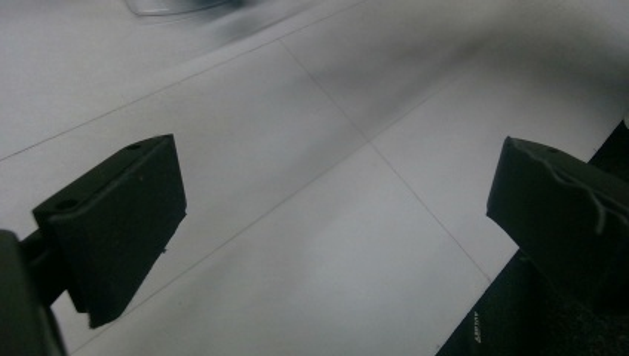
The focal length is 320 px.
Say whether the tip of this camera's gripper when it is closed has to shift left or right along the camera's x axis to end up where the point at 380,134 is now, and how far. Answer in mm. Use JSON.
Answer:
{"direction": "right", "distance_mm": 37}

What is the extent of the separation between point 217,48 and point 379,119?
0.368 ft

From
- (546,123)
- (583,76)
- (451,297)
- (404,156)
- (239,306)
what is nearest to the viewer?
(239,306)

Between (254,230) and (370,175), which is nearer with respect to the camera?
(254,230)

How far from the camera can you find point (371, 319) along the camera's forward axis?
0.526 feet

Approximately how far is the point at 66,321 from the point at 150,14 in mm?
176

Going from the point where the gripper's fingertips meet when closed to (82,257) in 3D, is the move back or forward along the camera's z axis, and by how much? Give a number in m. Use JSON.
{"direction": "back", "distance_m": 0.050}

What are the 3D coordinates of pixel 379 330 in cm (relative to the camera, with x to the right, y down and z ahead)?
(3.2, 7.5, 15.9)

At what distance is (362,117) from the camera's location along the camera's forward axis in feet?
0.68

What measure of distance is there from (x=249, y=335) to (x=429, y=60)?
219 millimetres

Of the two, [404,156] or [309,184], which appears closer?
[309,184]

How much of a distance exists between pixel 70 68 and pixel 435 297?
0.23 m

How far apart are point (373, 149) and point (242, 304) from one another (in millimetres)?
115

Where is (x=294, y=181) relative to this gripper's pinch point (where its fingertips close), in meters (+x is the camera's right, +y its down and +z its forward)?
(-0.016, 0.007, 0.072)

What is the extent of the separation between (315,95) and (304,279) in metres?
0.11

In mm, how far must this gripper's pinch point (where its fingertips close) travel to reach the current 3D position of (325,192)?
74

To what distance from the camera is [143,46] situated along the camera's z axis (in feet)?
0.62

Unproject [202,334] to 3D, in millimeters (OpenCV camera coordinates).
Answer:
(-50, 69, 141)

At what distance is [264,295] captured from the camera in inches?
6.03

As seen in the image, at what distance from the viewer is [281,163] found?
18.2 centimetres

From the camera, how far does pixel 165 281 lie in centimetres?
14.6

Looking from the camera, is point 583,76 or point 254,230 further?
point 583,76

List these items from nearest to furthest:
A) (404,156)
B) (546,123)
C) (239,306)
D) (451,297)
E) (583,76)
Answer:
(239,306) → (451,297) → (404,156) → (546,123) → (583,76)

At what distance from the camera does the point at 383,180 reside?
19.3cm

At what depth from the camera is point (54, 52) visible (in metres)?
0.18

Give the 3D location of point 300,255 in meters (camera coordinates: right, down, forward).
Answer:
(-0.007, 0.040, 0.165)

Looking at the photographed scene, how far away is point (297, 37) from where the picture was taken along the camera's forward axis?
22.0cm
